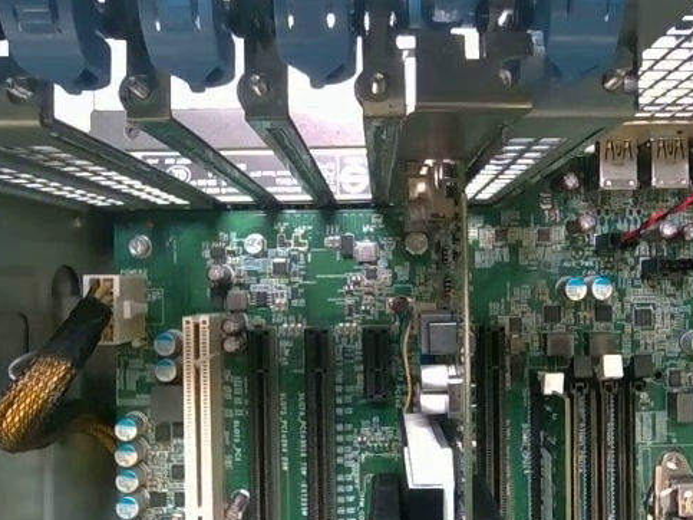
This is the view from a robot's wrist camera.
**If I'm looking through this camera, how far away is pixel [431, 277]?**
0.205 m

**If I'm looking through this camera, how far away is pixel [147, 130]?**
0.107 m

**If I'm looking through this camera, how far away is the green motherboard seen at [316, 289]?**
0.207 m

**If I'm looking through this camera, how far away is pixel [383, 160]?**
0.131 m

**If I'm looking through this camera, how far away is pixel [141, 414]?**
0.207 m

**If I'm looking through this camera, how far away is pixel [378, 277]?**
0.206 m

